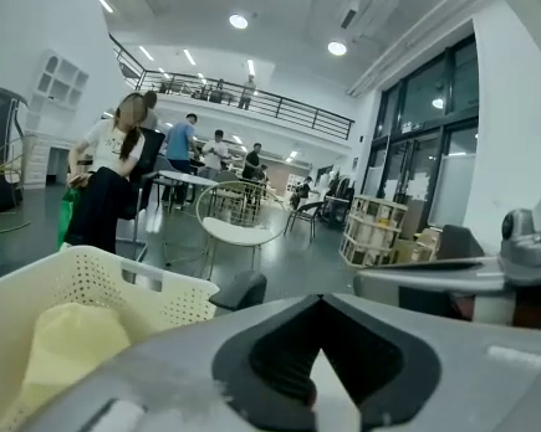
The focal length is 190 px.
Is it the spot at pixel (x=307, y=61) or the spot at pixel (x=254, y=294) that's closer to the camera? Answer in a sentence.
The spot at pixel (x=254, y=294) is closest.

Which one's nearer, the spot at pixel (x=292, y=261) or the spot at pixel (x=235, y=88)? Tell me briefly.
Should be the spot at pixel (x=292, y=261).

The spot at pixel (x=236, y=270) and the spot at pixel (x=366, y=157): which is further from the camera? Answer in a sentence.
I'd go with the spot at pixel (x=366, y=157).

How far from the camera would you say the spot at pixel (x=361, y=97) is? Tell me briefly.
5.22 m.

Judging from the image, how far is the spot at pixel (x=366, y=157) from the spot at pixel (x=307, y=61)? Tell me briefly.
Close to 3.71 m.

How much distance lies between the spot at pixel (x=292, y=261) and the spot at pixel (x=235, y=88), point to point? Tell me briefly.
Best guess: 6.37 m.

